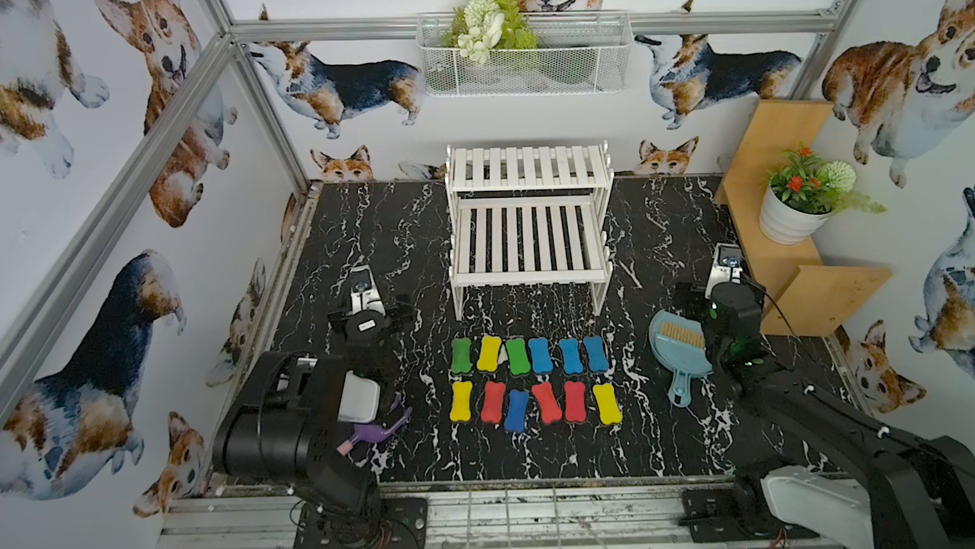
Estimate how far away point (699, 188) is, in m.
1.23
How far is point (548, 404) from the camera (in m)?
0.87
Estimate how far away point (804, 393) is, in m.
0.57
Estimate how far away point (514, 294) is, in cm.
102.6
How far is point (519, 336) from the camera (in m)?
0.97
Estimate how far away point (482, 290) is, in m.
1.03
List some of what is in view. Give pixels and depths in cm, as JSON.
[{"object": "wooden corner shelf", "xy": [796, 295], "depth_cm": 85.2}, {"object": "white plant pot", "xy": [784, 224], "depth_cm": 96.3}, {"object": "green potted plant", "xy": [801, 179], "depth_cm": 91.3}, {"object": "white wooden two-tier shelf", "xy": [534, 216], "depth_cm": 99.7}]
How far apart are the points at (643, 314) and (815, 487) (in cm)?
44.6
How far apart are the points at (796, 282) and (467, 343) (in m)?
0.60
